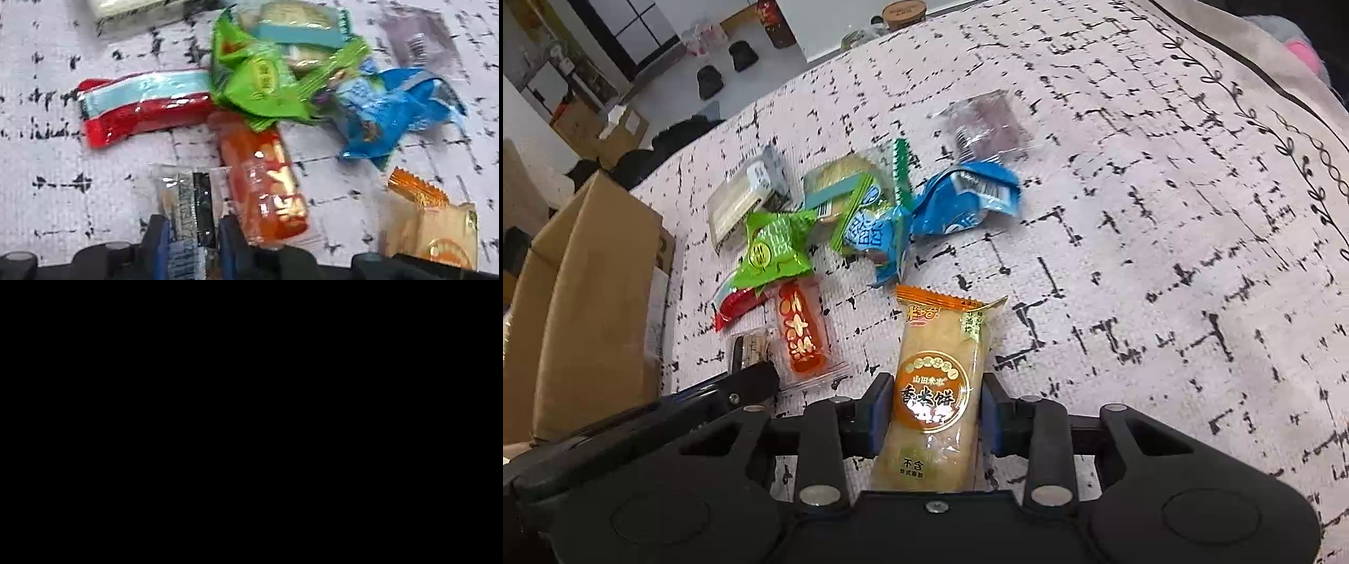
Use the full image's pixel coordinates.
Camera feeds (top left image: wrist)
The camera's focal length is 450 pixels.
longest side of the red bar at column 144, row 112:
2 in
the red bar at column 144, row 112 est. width:
1 in
